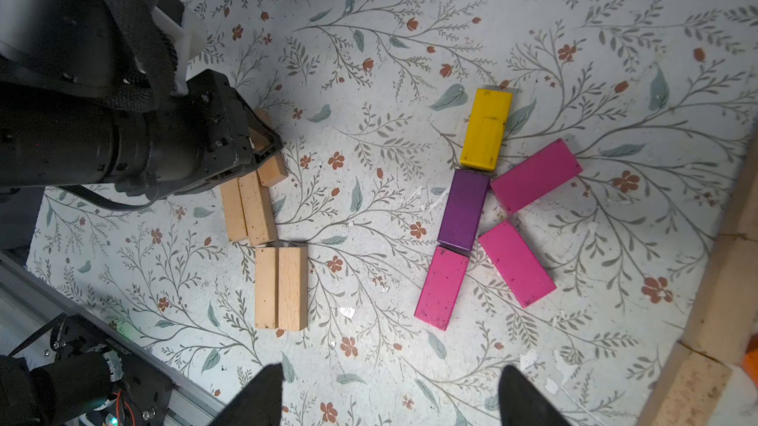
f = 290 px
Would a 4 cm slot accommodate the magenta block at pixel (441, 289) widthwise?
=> Yes.
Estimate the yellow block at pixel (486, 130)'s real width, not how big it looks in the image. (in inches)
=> 1.1 in.
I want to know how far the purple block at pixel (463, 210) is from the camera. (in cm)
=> 24.3 cm.
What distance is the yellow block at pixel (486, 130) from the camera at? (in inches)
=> 9.4 in.
